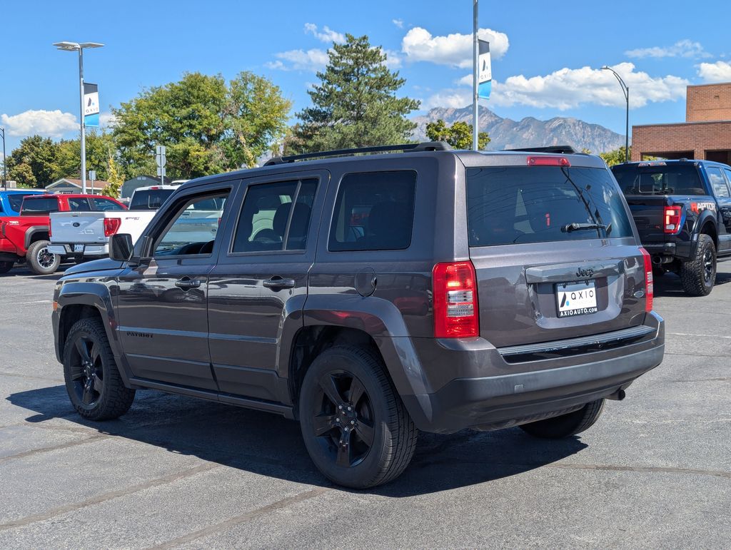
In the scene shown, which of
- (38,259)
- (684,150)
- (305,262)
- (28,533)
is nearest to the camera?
(28,533)

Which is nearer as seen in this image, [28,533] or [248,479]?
[28,533]

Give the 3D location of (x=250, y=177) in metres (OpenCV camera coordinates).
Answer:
(-0.75, -0.63, 5.51)

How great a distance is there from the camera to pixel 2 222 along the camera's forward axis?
20.4 m

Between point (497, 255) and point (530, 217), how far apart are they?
39cm

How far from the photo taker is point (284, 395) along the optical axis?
5035 millimetres

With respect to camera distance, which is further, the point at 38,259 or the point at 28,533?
the point at 38,259

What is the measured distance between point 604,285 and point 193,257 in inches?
105

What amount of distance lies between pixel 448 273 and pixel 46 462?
2.97 metres

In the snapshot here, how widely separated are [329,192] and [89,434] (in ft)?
8.83

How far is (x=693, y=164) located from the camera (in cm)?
1390

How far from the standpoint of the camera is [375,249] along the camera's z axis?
15.0 ft

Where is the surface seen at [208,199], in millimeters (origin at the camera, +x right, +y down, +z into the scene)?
(-1101, -532, 5965)

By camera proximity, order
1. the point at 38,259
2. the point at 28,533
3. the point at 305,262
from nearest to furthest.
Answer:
1. the point at 28,533
2. the point at 305,262
3. the point at 38,259

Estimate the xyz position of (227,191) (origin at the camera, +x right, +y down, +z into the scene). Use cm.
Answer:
(-92, -56, 568)

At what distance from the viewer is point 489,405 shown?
423 centimetres

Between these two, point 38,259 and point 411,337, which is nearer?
point 411,337

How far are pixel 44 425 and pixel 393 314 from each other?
3.41 metres

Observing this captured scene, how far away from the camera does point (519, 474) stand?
4914 millimetres

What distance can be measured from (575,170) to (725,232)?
407 inches

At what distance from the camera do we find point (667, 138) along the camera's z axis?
45531 mm

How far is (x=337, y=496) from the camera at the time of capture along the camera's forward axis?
4.60 meters

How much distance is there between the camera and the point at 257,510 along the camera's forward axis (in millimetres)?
4395
